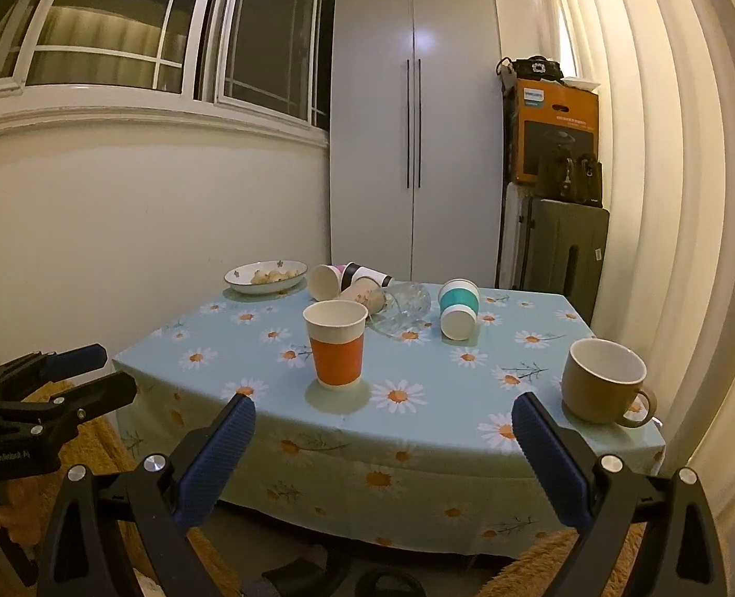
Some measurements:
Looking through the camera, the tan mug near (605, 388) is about 24.0 centimeters away.
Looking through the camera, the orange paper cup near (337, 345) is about 33.6 centimeters away.
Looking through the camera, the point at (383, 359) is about 43.2 centimeters away.
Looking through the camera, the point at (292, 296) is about 66.8 centimeters away.
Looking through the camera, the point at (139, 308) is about 71.6 centimeters away.
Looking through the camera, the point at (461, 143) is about 155.7 centimeters away.
